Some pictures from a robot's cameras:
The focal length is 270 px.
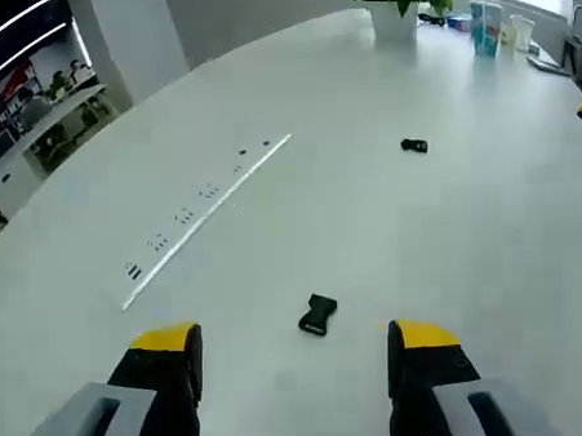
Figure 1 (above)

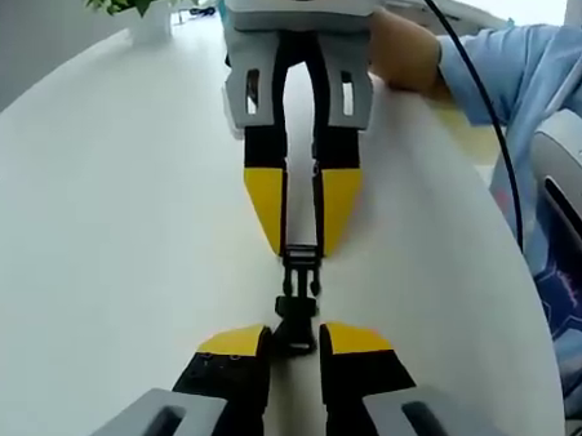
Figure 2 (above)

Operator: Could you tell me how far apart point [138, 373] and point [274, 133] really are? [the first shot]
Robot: Straight line: 35.1 cm.
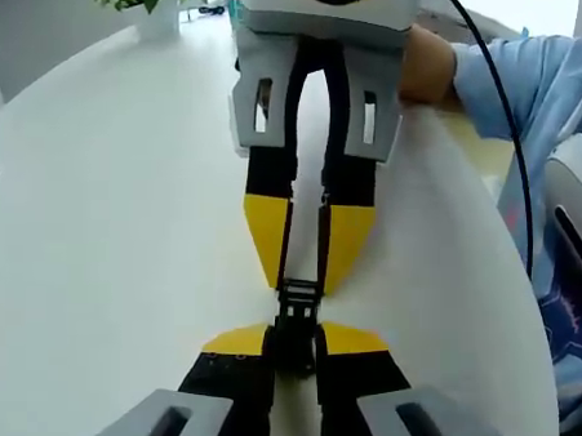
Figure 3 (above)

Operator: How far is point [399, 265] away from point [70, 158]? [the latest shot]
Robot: Around 33.5 cm.
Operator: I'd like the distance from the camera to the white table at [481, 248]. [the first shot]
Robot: It's 19.4 cm away.
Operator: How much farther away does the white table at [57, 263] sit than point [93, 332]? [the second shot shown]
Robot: Something like 2.7 cm.
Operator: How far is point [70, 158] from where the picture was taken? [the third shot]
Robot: 22.8 cm, roughly.
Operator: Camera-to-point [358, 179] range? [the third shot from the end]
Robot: Approximately 27.9 cm.
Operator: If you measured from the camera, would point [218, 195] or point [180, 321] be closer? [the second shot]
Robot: Point [180, 321] is closer to the camera.
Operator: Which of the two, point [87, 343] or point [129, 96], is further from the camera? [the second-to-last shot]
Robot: Point [129, 96] is the farther one.
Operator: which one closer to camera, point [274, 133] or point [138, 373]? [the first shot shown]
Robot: I'd say point [138, 373].
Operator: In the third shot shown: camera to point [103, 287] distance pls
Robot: Roughly 14.0 cm.
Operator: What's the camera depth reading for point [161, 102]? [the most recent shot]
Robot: Its depth is about 29.7 cm.
